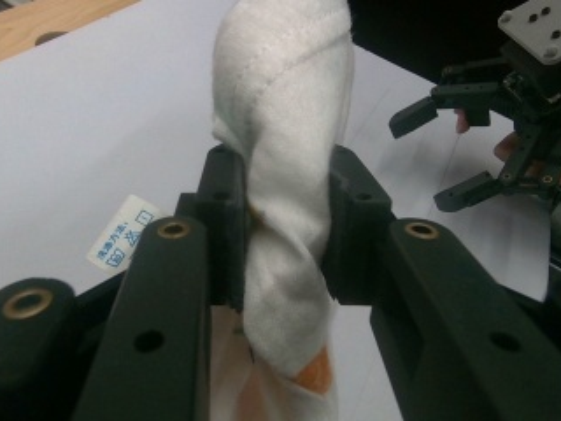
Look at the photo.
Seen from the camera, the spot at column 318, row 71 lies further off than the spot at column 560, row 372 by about 44 millimeters.
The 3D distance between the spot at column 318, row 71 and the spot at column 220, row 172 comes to 35 millimeters.
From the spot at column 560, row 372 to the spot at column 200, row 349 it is 48 millimeters.
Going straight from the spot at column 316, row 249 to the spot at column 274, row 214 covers 14 millimeters.
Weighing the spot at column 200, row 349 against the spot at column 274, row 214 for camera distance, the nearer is the spot at column 200, row 349.
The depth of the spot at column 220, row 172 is 96 millimeters.
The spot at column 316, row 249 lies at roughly 94 millimeters from the camera.
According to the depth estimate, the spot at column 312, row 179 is 93 millimeters from the camera.
